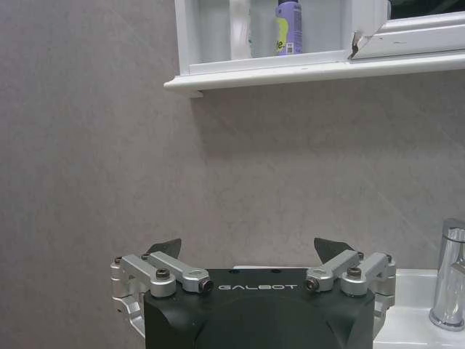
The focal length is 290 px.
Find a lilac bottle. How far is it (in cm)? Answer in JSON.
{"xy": [294, 32], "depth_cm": 47.0}
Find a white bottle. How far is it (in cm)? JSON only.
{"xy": [244, 52], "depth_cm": 48.3}
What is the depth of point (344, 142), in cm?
54.0
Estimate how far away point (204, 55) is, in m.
0.555
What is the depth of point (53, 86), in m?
0.628
